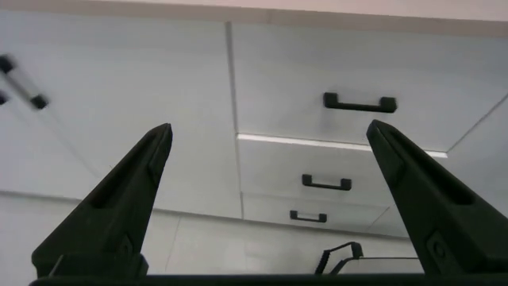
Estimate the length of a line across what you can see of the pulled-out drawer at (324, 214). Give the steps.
True span ≈ 35.5 cm
Edges: (244, 206), (375, 219)
Apparent span = √((375 - 244)² + (219 - 206)²) = 132 px
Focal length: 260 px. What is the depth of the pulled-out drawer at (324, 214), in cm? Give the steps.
Depth = focal length × true span / apparent span = 260 × 35.5 / 132 = 69.9 cm
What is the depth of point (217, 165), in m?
0.545
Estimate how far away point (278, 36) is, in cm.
30.1
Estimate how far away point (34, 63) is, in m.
0.378
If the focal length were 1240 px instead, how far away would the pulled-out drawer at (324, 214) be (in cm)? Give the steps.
Depth = focal length × true span / apparent span = 1240 × 35.5 / 132 = 333.5 cm
